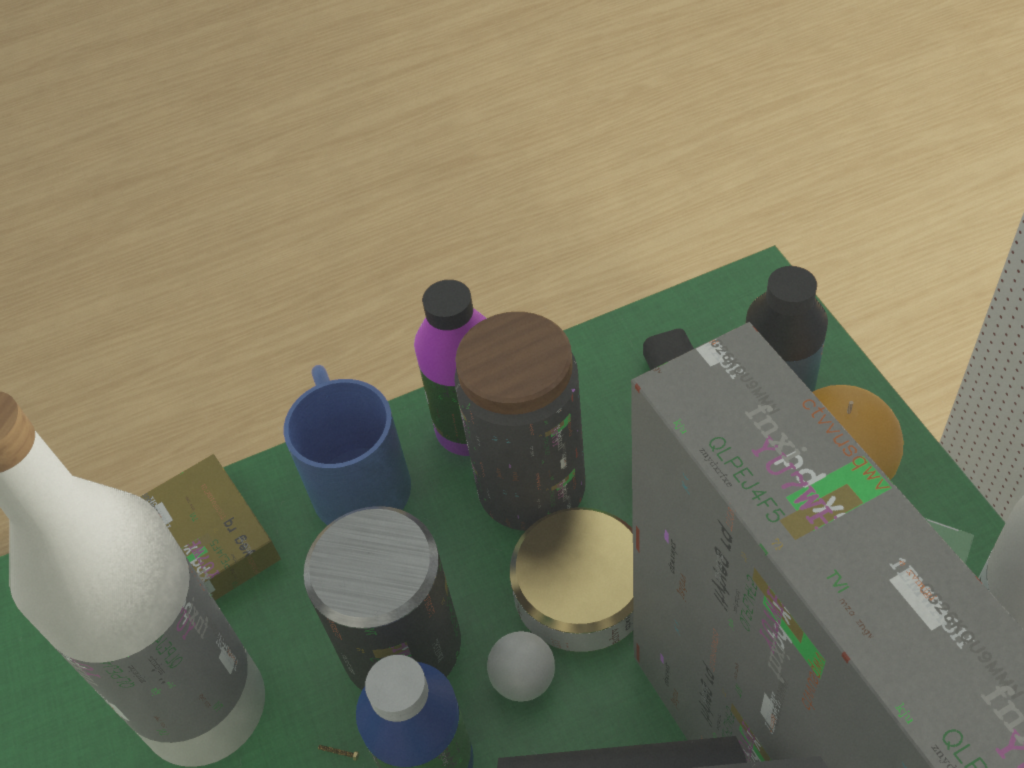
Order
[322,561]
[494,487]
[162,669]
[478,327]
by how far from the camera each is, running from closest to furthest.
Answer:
[162,669] < [322,561] < [478,327] < [494,487]

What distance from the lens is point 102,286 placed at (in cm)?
179.9

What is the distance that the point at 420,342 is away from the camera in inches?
28.85

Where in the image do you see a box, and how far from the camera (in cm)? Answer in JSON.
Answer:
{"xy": [213, 526], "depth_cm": 75.5}

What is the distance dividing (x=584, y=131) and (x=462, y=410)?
4.307 feet

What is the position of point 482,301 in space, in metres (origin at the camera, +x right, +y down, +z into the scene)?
(-0.043, -0.121, 1.714)

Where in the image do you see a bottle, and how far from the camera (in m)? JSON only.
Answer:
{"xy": [412, 717], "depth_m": 0.590}

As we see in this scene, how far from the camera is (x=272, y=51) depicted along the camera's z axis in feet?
6.943

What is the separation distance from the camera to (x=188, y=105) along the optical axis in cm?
204.5

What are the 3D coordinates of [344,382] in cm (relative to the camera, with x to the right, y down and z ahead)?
(-10.7, -0.1, 74.8)

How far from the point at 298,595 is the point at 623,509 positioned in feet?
0.712

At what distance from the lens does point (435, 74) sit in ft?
6.681

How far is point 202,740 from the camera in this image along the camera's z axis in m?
0.662

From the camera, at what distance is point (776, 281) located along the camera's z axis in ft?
2.378

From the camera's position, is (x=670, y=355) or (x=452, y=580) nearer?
(x=452, y=580)

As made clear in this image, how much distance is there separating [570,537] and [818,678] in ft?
0.960

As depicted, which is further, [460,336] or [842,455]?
[460,336]

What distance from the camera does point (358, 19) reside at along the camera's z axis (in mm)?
2151

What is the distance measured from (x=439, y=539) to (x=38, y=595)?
28.7cm
